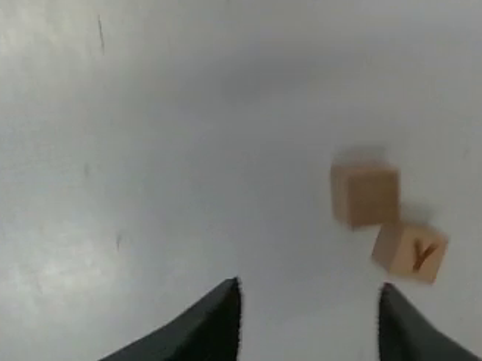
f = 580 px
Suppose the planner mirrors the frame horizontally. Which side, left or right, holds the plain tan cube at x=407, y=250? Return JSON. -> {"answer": "left"}
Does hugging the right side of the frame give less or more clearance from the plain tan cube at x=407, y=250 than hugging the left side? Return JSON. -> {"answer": "less"}
